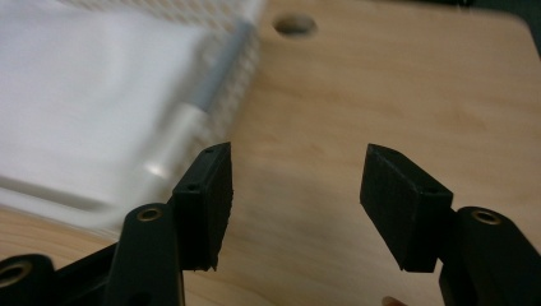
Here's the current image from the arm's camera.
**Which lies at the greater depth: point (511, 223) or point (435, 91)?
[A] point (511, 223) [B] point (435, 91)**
[B]

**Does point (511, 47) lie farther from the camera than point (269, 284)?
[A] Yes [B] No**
[A]

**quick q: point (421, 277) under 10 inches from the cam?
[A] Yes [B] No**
[A]

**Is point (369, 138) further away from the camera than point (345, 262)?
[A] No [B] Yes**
[B]

